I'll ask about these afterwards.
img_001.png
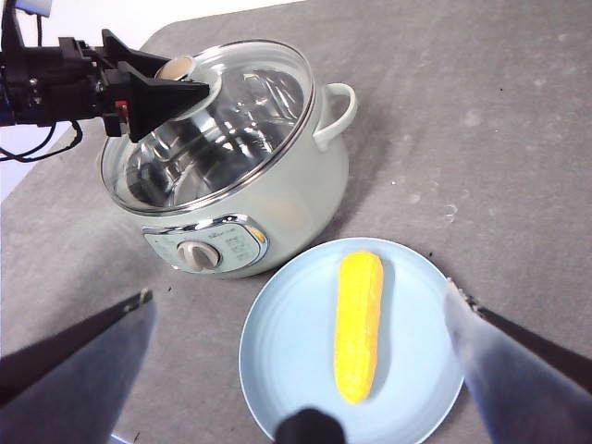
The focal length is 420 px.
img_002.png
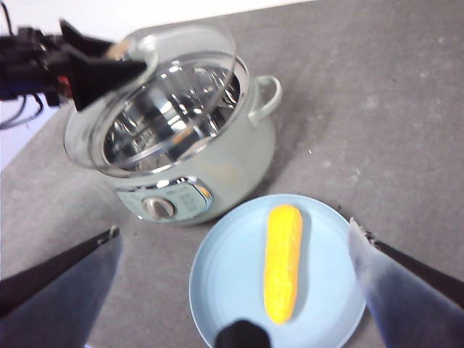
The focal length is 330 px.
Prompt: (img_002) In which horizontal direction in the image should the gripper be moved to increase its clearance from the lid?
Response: Right.

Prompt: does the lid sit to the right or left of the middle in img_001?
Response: Left.

